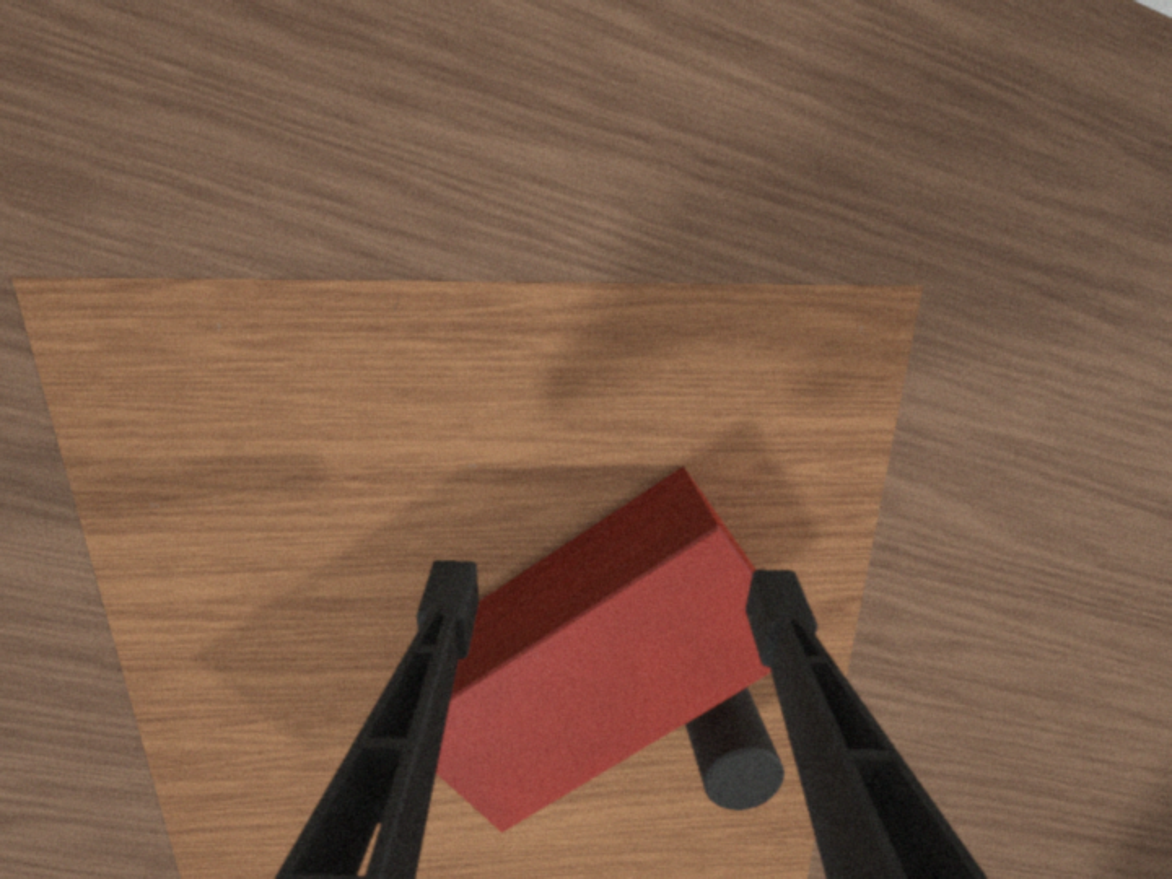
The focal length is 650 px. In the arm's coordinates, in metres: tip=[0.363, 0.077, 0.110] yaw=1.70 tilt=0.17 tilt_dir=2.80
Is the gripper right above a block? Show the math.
Block: at (599, 653)
Where the gripper would land: (587, 468)
Gap right in the image: about 0.001 m
Gap up in the image: about -0.039 m
Image right, in the arm's axes = (cos(yaw), sin(yaw)) = (cos(1.70), sin(1.70)) = (-0.129, 0.992)
Image up, in the arm's axes = (-sin(yaw), cos(yaw)) = (-0.992, -0.129)
Move = gap right * image right + gap up * image up = 0.001 * (-0.129, 0.992) + (-0.039) * (-0.992, -0.129) = (0.039, 0.006) m
Goal = tip + move = (0.363, 0.077) + (0.039, 0.006) = (0.402, 0.083) m
Distance to move = sqrt(0.039^2 + 0.006^2) = 0.039 m
Lined up (within 0.02 m)? 0.039 >= 0.02, so no
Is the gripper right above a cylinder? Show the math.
Cylinder: at (736, 754)
Where the gripper would land: (587, 468)
Gap right in the image: about 0.048 m
Gap up in the image: about -0.084 m
Image right, in the arm's axes = (cos(yaw), sin(yaw)) = (cos(1.70), sin(1.70)) = (-0.129, 0.992)
Image up, in the arm's axes = (-sin(yaw), cos(yaw)) = (-0.992, -0.129)
Move = gap right * image right + gap up * image up = 0.048 * (-0.129, 0.992) + (-0.084) * (-0.992, -0.129) = (0.077, 0.058) m
Goal = tip + move = (0.363, 0.077) + (0.077, 0.058) = (0.440, 0.135) m
Distance to move = sqrt(0.077^2 + 0.058^2) = 0.096 m
Lined up (within 0.02 m)? 0.096 >= 0.02, so no
